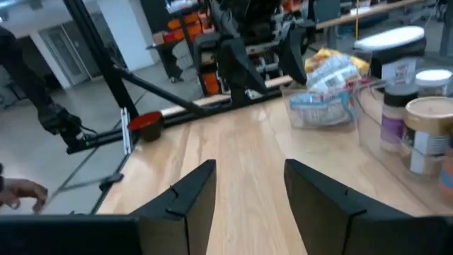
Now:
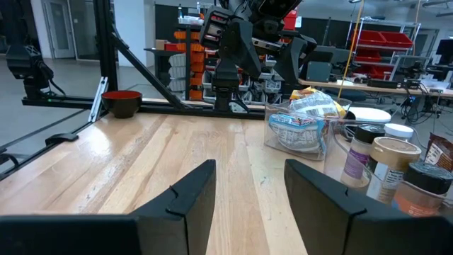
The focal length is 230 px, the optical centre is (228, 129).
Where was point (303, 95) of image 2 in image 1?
[317, 63]
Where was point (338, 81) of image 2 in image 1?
[352, 11]
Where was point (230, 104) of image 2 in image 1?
[246, 92]
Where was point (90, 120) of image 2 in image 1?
[127, 152]
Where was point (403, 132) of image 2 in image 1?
[439, 80]
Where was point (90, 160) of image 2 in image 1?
[141, 194]
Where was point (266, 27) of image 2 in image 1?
[258, 33]
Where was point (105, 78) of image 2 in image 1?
[124, 109]
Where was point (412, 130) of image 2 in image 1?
[449, 74]
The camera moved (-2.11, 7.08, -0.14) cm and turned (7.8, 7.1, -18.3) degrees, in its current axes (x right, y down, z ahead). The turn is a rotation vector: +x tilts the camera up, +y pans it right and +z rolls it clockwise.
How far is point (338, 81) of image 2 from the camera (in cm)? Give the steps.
Same point in image 1: (352, 11)
Lens distortion: small
Without the rotation = (352, 11) rotated by (-7.8, -7.1, 18.3) degrees = (335, 89)
Disparity in y = 89 - 81 = 8 px, too small to triangulate
Estimated depth ≈ 242.0 cm
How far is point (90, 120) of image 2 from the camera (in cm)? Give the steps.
Same point in image 1: (127, 152)
Lens distortion: small
Without the rotation = (127, 152) rotated by (-7.8, -7.1, 18.3) degrees = (82, 146)
Disparity in y = 146 - 120 = 26 px
Pixels from centre = 146 - 129 = 17 px
Depth = (focal length * move down - pixels from centre * move ahead) / disparity = (230 * 7.08 - 17 * (-0.14)) / 26 = (1628.4 - (-2.38)) / 26 = 1630.78 / 26 = 62.7 cm
